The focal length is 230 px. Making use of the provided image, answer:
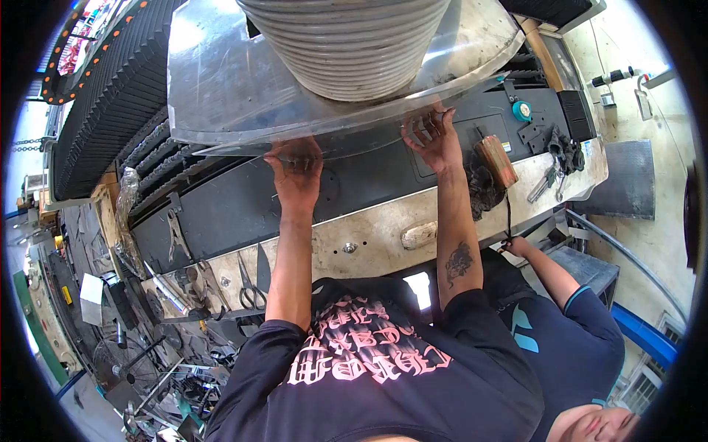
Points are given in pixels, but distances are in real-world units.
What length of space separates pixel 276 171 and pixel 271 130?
0.581ft

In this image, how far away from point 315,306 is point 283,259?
24.7 cm

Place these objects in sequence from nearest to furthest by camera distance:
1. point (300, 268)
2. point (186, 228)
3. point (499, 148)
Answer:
point (300, 268) < point (499, 148) < point (186, 228)

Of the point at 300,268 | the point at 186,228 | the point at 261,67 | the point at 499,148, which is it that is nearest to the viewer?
the point at 261,67

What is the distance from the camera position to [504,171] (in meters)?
0.566

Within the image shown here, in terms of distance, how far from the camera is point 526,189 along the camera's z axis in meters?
0.629

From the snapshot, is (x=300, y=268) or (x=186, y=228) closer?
(x=300, y=268)

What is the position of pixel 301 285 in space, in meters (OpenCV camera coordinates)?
(-0.095, 0.121, 0.382)

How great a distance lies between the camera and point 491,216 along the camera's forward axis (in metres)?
0.644

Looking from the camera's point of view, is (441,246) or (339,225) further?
(339,225)

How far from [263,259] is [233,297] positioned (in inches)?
8.61

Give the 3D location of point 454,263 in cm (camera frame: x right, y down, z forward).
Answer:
(18.1, 8.5, 38.1)

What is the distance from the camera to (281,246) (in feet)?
1.285

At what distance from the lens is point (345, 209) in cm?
66.5

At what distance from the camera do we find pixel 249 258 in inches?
26.31

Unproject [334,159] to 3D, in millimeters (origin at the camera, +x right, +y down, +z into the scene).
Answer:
(-62, -165, 645)

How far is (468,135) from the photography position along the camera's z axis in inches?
24.98

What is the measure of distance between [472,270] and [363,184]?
1.291ft

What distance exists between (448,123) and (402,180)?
27.8 centimetres

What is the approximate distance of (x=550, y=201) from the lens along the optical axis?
64.6 centimetres

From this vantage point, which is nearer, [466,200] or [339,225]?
[466,200]

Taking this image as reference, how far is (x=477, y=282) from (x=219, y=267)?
78.5 centimetres

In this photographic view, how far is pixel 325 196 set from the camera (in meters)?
0.653
